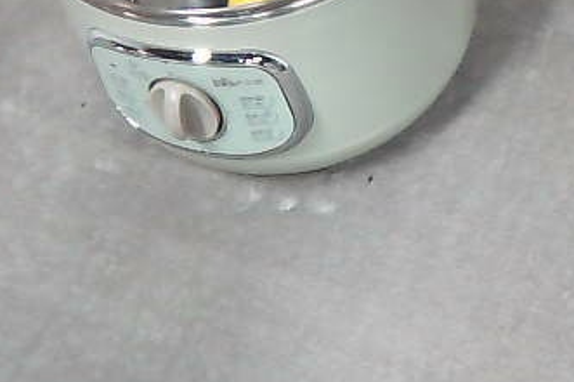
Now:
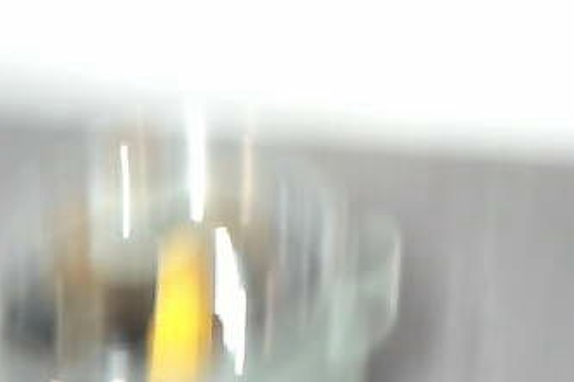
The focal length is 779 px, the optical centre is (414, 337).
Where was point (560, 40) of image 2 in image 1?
out of view
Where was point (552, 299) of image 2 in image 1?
out of view
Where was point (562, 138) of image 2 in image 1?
out of view
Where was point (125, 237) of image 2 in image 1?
out of view
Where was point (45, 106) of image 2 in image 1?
out of view
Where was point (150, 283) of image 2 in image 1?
out of view
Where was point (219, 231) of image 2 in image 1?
out of view
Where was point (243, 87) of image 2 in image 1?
out of view
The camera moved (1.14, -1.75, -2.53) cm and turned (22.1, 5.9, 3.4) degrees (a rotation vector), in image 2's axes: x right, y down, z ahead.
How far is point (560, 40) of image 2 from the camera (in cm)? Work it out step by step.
Match in image 1: out of view, so can't triangulate
Depth ≈ 77.2 cm
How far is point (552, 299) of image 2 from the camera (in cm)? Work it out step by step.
Match in image 1: out of view, so can't triangulate
Depth ≈ 64.9 cm
